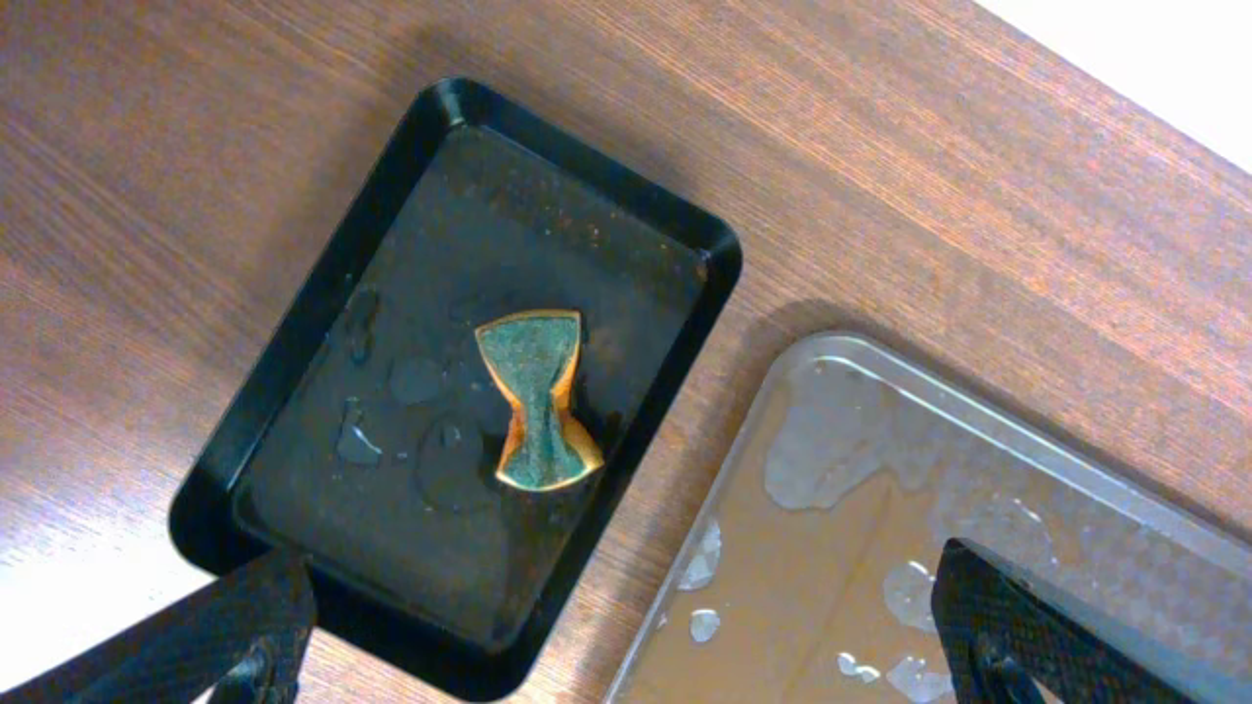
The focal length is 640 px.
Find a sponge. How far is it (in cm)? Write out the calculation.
Location: (533, 341)
Edges: (524, 314), (553, 489)
Span in the image = sqrt((553 - 524)**2 + (489 - 314)**2) = 177 px
Physical span ~ 9.1 cm
Depth = focal length * physical span / span in the image = 640 * 9.1 / 177 = 32.9 cm
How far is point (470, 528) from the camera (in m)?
0.345
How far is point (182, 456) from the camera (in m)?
0.333
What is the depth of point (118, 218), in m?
0.337
